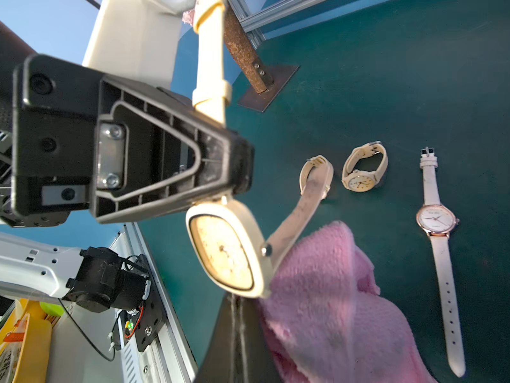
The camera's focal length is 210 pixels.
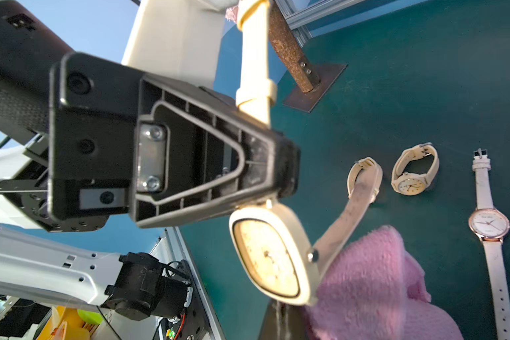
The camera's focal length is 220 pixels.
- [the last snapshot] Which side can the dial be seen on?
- right
